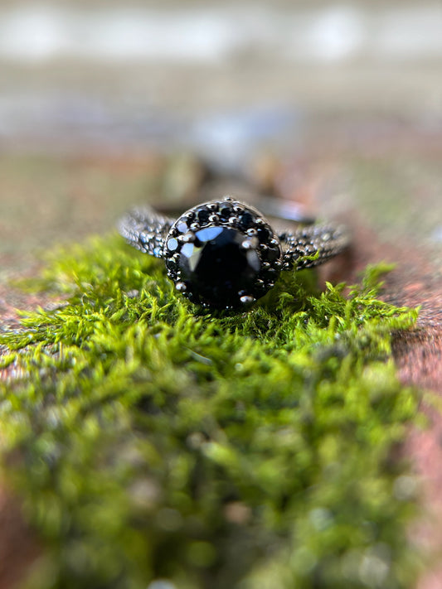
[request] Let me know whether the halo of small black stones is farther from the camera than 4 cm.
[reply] yes
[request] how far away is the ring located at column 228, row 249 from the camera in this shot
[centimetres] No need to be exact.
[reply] The camera is 7 cm from the ring located at column 228, row 249.
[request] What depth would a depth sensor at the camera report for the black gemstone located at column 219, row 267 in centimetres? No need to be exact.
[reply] Maybe 7 cm.
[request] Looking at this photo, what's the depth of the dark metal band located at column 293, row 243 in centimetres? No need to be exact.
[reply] Around 7 cm.
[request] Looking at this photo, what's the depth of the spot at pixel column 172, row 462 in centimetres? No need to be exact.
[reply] Roughly 5 cm from the viewpoint.
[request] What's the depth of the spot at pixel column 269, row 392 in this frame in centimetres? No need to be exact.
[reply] Looks like 6 cm.
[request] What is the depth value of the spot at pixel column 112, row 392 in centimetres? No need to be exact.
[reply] Around 6 cm.
